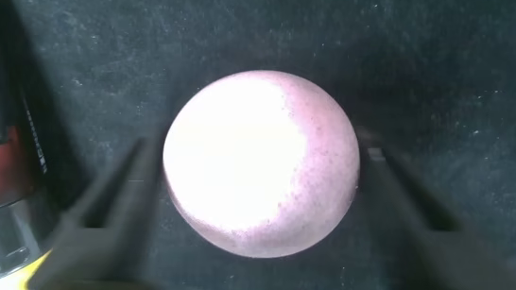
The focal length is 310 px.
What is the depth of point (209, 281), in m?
0.173
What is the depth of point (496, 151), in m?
0.125
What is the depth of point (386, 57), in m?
0.110
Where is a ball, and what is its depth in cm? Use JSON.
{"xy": [260, 149], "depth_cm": 8.3}
